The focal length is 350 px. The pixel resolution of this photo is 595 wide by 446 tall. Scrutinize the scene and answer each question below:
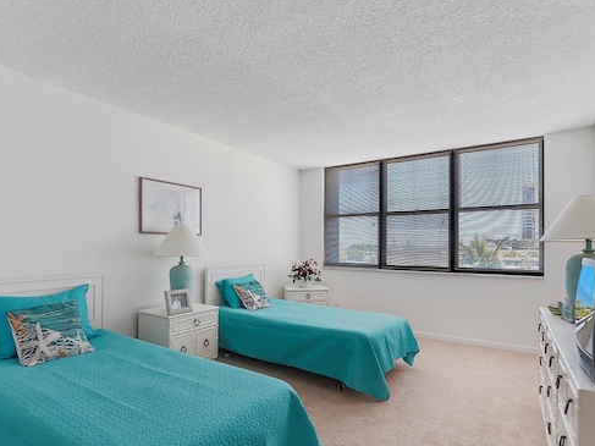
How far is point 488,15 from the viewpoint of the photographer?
2.02 meters

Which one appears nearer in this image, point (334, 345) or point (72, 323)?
point (72, 323)

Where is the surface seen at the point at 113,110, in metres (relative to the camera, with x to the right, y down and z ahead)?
(-1.66, -0.99, 3.21)

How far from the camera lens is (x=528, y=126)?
3764 millimetres

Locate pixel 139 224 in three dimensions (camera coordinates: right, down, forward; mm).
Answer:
(-1514, 22, 3351)

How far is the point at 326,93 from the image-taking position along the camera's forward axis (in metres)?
2.97

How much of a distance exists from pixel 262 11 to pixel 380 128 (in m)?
2.12

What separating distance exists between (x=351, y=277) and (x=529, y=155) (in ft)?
8.66

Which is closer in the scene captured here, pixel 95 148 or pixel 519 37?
pixel 519 37

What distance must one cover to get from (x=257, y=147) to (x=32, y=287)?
9.24 ft

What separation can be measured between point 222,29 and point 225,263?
273 centimetres

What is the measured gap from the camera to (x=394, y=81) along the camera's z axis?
9.03 feet

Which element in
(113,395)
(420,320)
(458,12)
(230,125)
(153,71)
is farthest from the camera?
(420,320)

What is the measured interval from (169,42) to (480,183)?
12.6 ft

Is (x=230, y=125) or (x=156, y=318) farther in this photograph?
(x=230, y=125)

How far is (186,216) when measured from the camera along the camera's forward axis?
383 centimetres

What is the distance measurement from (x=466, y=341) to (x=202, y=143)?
3.93m

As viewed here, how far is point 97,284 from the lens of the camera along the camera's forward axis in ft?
9.56

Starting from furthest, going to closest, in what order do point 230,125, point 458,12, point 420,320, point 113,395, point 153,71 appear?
point 420,320
point 230,125
point 153,71
point 458,12
point 113,395

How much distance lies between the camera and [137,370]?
6.39 feet

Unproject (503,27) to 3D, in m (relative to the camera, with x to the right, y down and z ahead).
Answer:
(1.16, -1.09, 2.12)

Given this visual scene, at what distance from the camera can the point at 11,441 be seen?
4.43 feet

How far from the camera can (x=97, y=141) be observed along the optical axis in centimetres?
308
